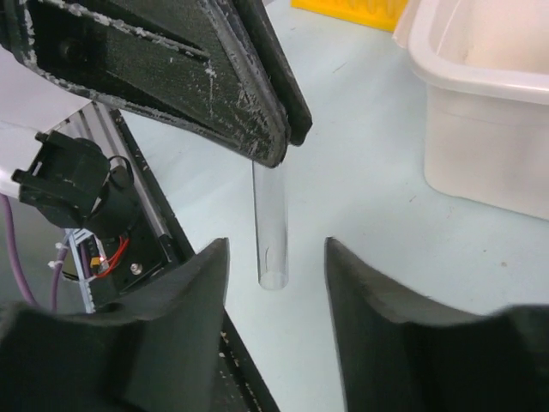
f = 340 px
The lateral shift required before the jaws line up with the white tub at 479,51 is 9.4 inches right.
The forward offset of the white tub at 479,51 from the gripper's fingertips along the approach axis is 12.2 inches.
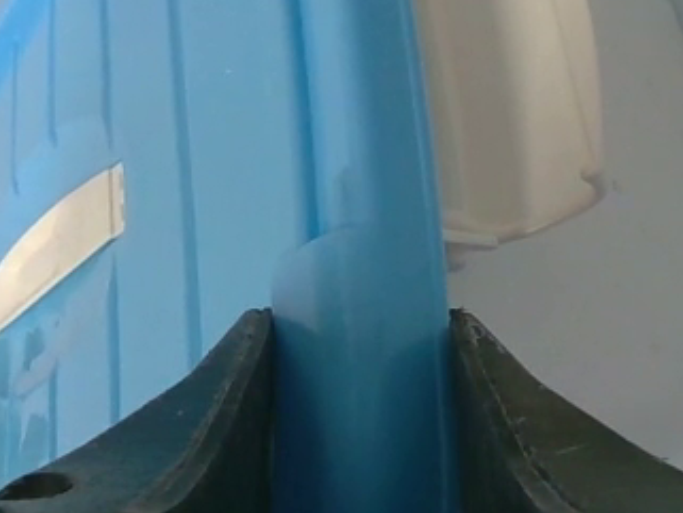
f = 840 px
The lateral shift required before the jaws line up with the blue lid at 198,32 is 1.4 inches left.
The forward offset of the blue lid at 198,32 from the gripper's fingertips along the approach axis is 2.5 inches.
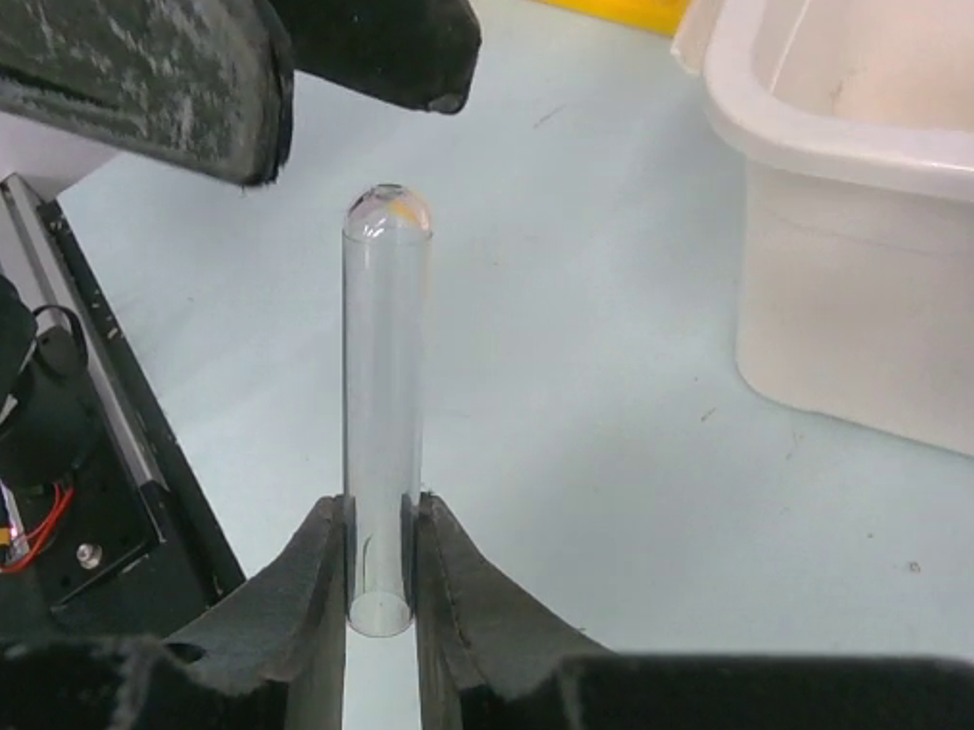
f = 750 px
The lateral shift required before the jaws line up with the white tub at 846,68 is 9.3 inches right.
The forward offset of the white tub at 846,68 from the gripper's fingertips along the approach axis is 11.9 inches.
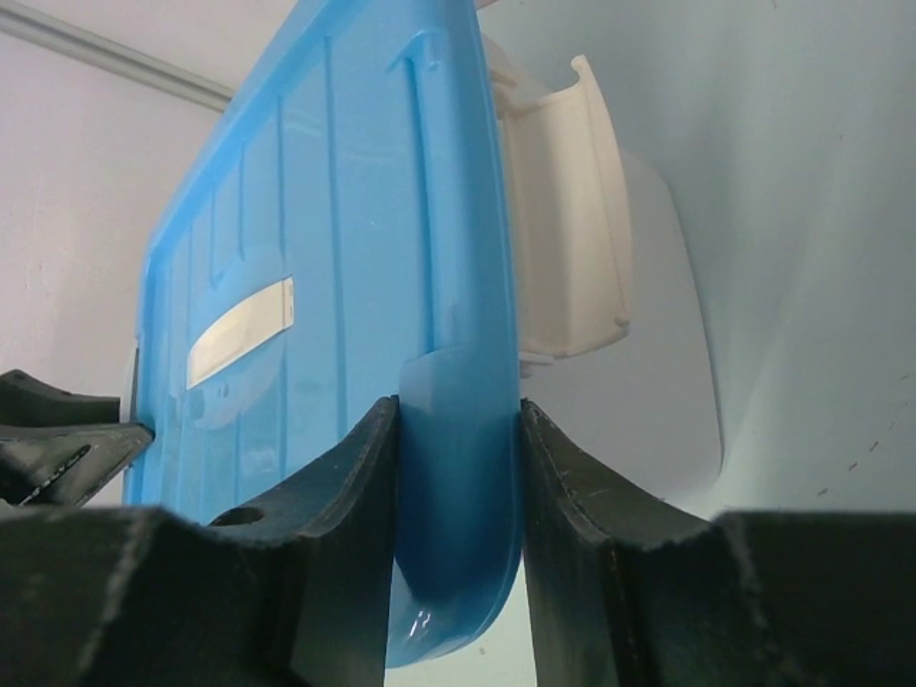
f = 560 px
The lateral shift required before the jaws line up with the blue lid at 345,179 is 1.5 inches left.
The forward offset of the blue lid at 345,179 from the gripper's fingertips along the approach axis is 2.9 inches.
